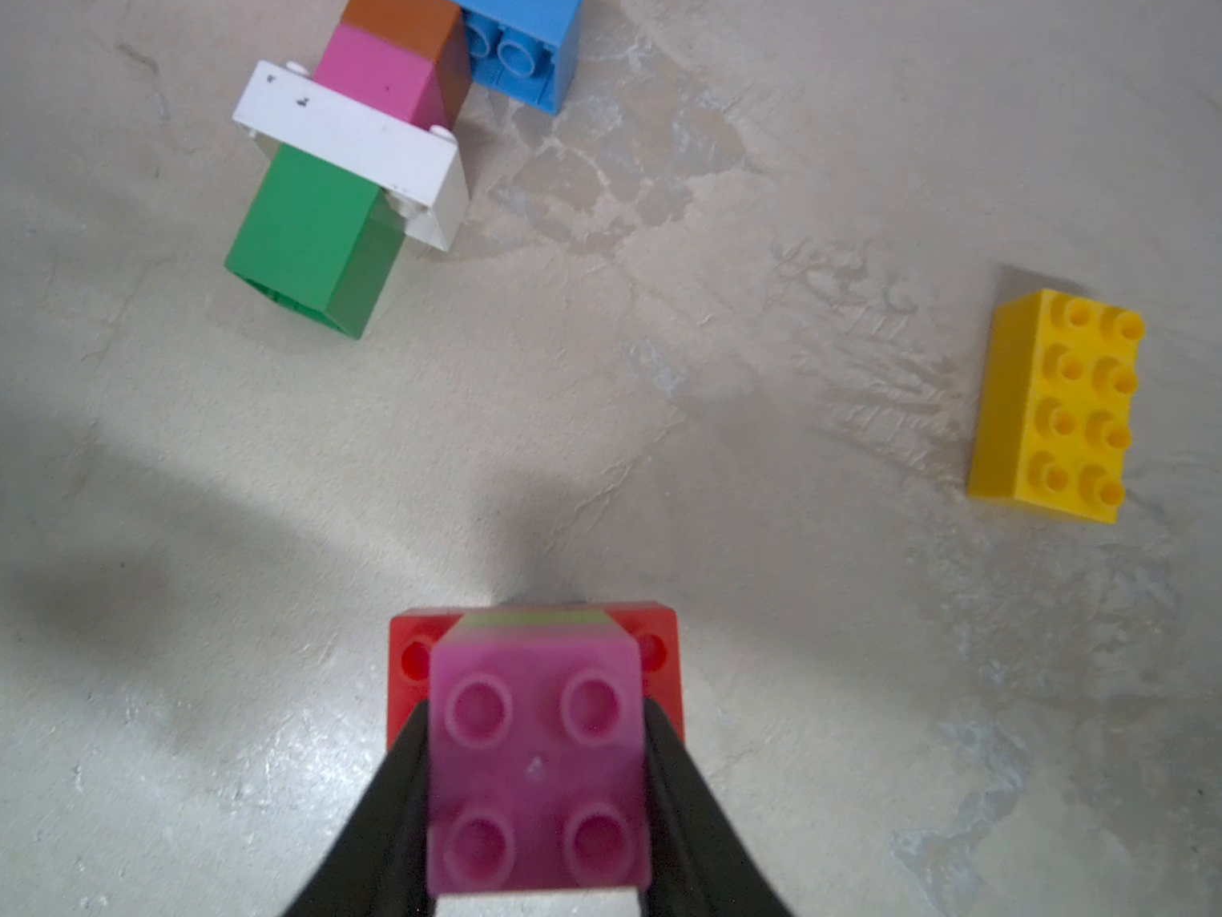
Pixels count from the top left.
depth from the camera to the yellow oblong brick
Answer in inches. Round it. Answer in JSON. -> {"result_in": 7}
